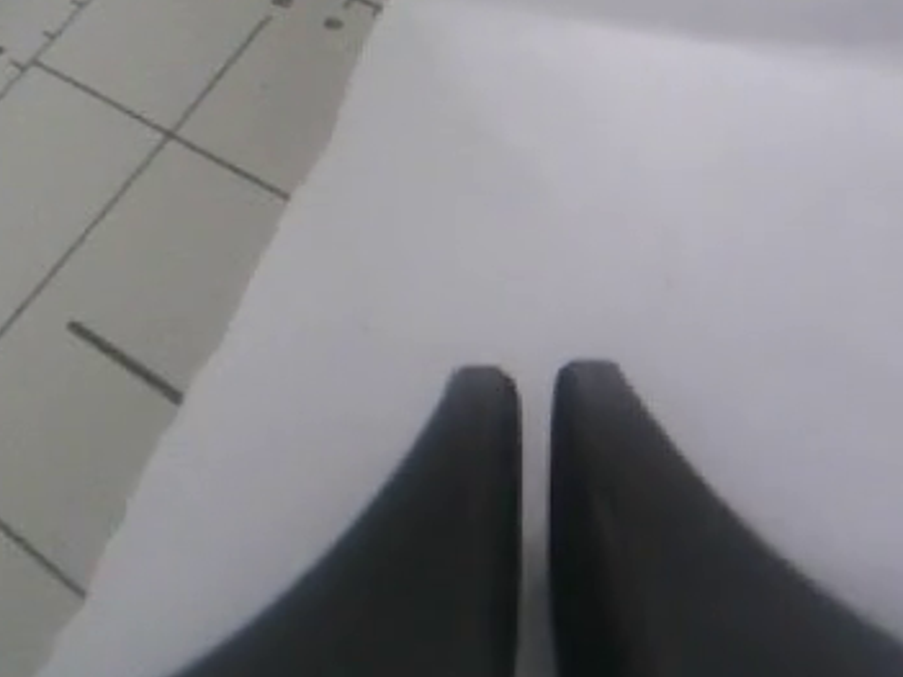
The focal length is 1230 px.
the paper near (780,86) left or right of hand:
right
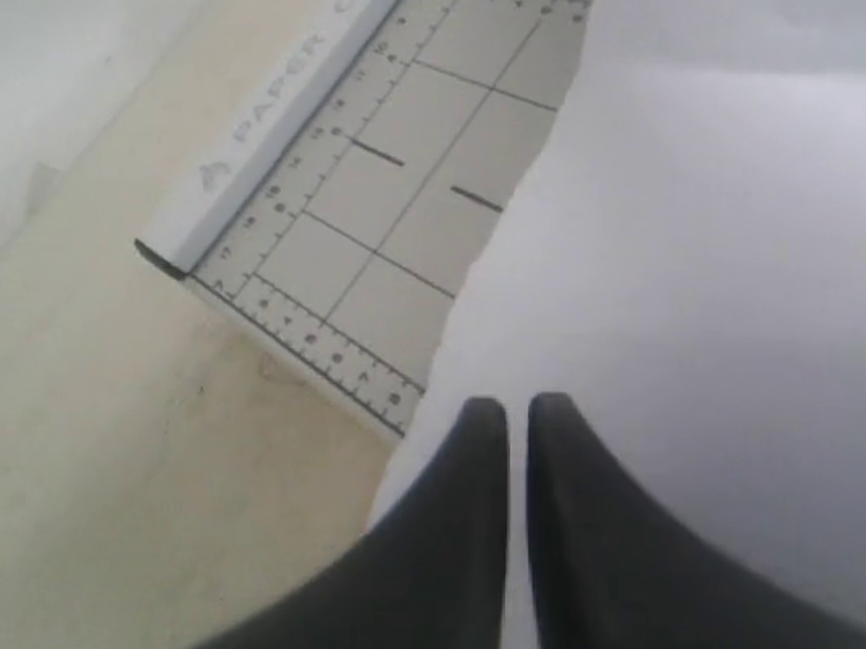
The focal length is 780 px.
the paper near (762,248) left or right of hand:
right
